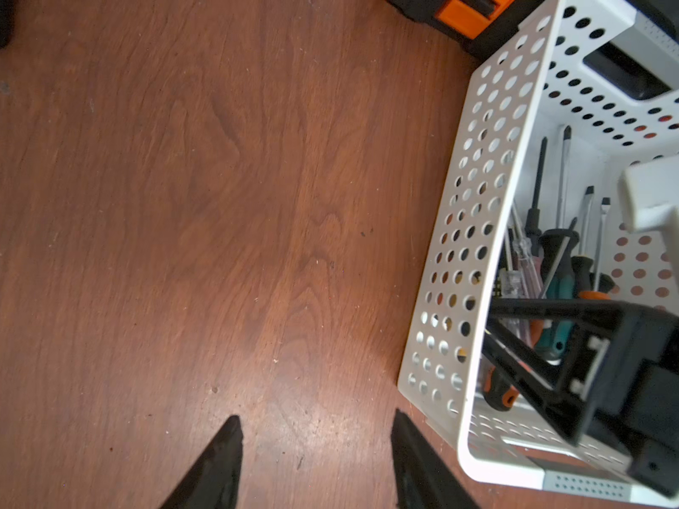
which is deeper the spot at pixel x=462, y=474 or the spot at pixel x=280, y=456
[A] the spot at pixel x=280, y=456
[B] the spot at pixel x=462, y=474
[B]
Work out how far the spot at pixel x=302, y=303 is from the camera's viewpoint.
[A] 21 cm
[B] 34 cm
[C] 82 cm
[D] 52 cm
[A]
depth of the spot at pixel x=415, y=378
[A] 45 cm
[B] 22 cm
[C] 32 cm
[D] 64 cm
[B]
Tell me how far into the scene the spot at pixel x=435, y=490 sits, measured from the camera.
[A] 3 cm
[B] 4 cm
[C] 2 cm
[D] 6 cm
[D]
